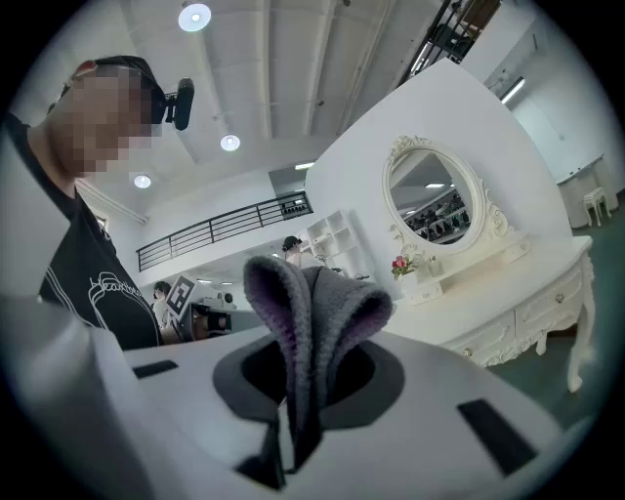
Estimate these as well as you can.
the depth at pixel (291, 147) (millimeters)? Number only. 4674
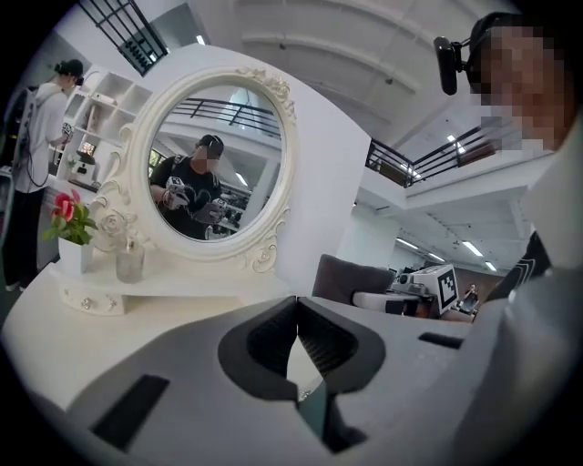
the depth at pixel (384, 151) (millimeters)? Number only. 2739
